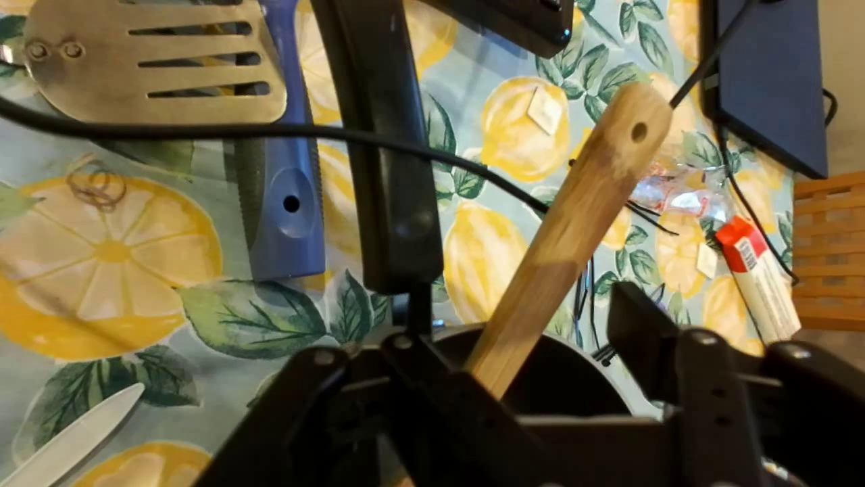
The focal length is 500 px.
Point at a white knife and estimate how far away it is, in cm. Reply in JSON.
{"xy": [79, 438], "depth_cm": 18.0}
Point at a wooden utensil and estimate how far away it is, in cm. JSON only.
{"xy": [505, 350], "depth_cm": 17.5}
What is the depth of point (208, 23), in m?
0.200
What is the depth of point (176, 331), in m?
0.201
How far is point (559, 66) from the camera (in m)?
0.352
